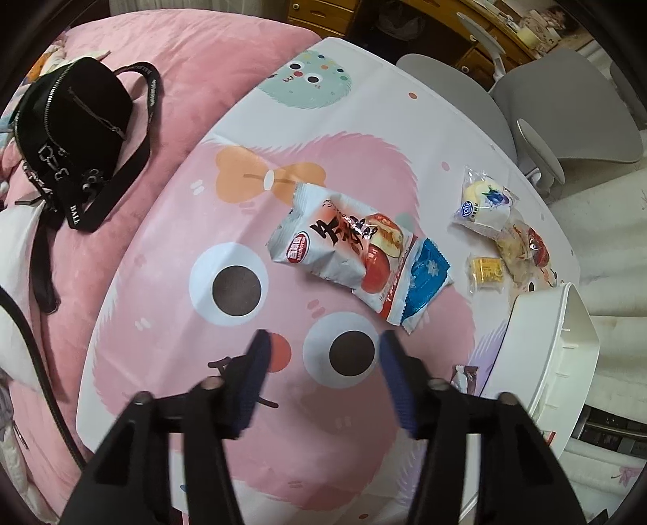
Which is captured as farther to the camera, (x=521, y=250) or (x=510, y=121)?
(x=510, y=121)

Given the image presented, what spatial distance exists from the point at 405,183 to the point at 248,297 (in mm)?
189

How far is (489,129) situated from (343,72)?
0.621 meters

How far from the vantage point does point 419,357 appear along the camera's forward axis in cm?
22.3

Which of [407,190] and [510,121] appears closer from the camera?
[407,190]

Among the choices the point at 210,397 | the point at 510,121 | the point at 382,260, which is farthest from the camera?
the point at 510,121

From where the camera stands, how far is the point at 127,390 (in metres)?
0.166

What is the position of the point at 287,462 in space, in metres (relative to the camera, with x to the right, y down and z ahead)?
(-0.034, 0.183, 0.189)

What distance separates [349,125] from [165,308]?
25.5 centimetres

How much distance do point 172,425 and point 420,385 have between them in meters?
0.088

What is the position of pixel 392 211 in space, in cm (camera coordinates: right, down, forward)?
(6.8, -6.1, 23.0)

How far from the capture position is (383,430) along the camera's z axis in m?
0.209

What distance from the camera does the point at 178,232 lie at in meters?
0.191

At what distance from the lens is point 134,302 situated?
0.581ft

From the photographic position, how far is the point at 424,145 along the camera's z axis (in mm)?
249

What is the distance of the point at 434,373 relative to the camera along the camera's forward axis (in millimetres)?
225

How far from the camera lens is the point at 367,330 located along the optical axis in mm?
215

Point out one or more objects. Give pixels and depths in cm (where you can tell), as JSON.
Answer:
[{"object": "blue packet", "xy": [425, 279], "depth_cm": 20.6}, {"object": "white-and-red snack packet", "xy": [344, 242], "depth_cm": 16.7}, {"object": "grey chair", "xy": [566, 113]}, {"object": "clear pastry packet", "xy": [524, 246]}, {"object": "cartoon tablecloth", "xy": [182, 350], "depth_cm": 18.3}, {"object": "small yellow packet", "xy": [485, 275], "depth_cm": 22.4}]
